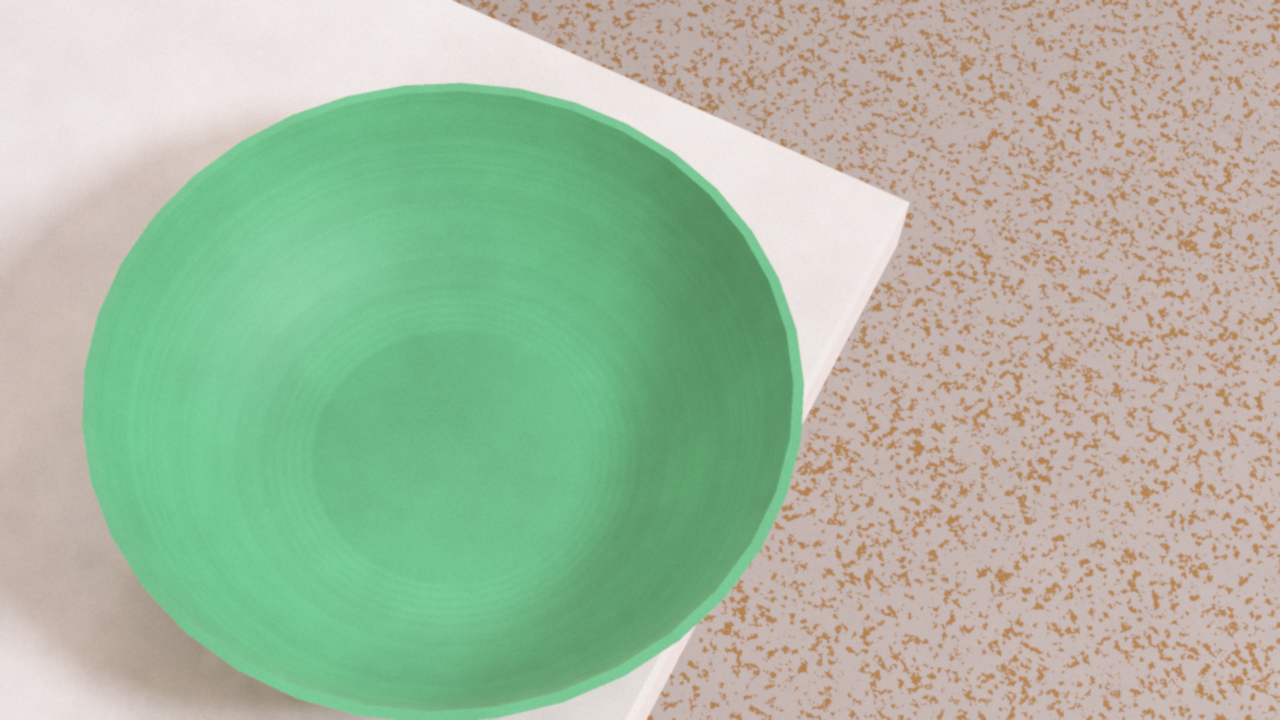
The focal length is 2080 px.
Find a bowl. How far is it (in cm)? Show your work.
Pixel: (443, 402)
Edges: (83, 401), (802, 401)
Size in pixels = 802 - 83 = 719 px
Physical size ≈ 19.2 cm
Depth = focal length · physical size / size in pixels = 2080 · 19.2 / 719 = 55.5 cm
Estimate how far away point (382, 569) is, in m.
0.587
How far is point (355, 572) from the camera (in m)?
0.586
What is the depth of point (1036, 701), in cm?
149.4
